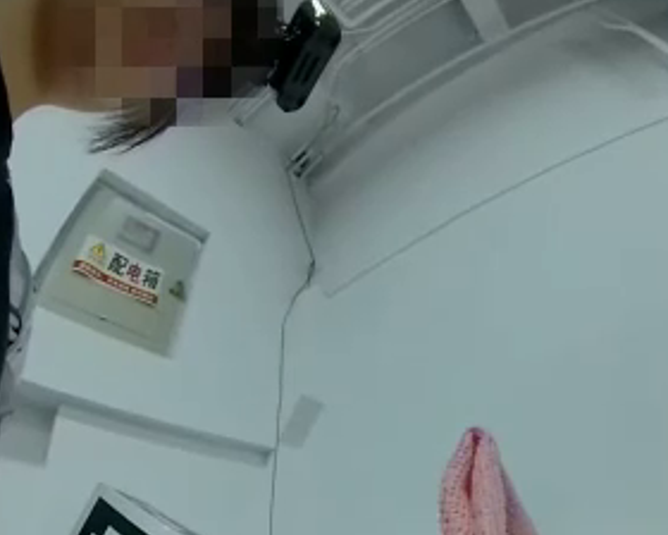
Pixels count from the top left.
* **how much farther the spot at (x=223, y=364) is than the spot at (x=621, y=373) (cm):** 66.1
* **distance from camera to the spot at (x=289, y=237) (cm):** 185.1
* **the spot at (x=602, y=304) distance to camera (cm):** 69.7
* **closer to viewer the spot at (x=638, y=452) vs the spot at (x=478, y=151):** spot at (x=638, y=452)
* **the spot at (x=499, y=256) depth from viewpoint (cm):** 101.8
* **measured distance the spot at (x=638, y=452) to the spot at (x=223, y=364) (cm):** 122.8
